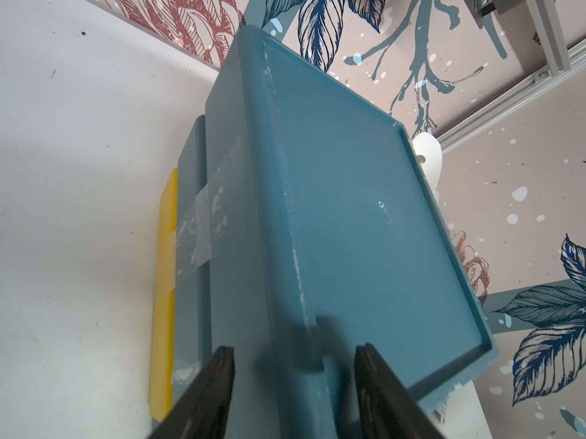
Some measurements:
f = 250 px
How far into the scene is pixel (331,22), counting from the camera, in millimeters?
about 460 mm
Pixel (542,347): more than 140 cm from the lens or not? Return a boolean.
false
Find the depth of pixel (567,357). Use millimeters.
about 521 mm
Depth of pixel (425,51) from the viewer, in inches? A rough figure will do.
about 21 in
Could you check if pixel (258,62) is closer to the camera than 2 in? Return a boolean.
false
